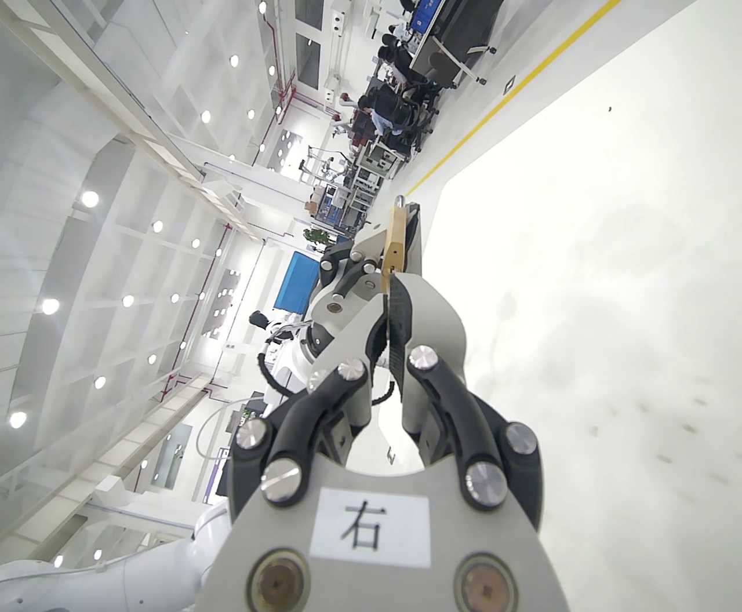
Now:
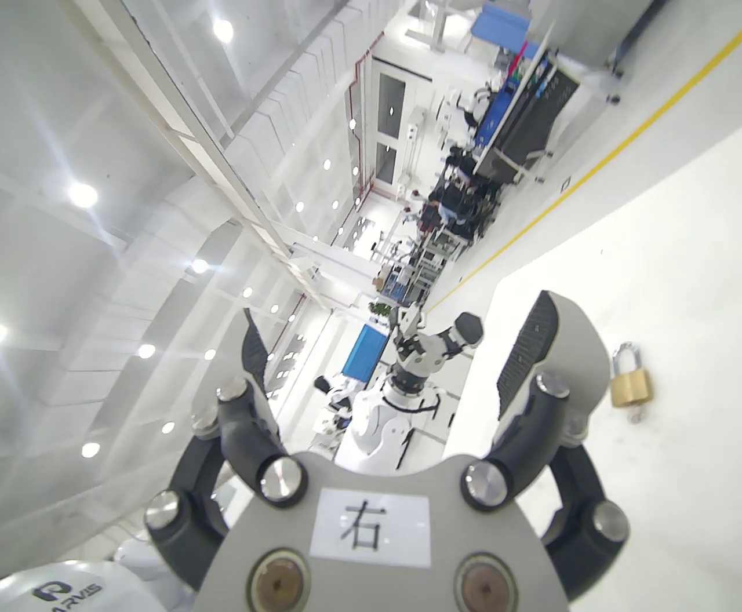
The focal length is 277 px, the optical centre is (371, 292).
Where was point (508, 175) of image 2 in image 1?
[448, 76]
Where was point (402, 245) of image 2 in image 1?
[334, 163]
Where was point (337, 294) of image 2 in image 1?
[267, 222]
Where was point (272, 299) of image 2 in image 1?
[191, 232]
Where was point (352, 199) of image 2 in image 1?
[272, 107]
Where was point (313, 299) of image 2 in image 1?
[241, 229]
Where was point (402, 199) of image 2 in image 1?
[331, 109]
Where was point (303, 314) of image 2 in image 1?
[231, 247]
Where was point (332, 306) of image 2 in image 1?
[264, 236]
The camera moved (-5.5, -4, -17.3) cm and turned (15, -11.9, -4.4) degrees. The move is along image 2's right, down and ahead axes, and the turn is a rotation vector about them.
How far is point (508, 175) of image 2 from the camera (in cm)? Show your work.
Same point in image 1: (448, 76)
Lens distortion: too large to triangulate
Estimated depth ≈ 387.8 cm
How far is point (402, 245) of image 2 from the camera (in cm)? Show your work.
Same point in image 1: (334, 163)
Lens distortion: small
Corrected for the turn = (334, 163) rotated by (-15, 11.9, 4.4) degrees = (399, 244)
Parallax in x = 399 − 402 = -3 px, too small to triangulate
Estimated depth ≈ 644.5 cm
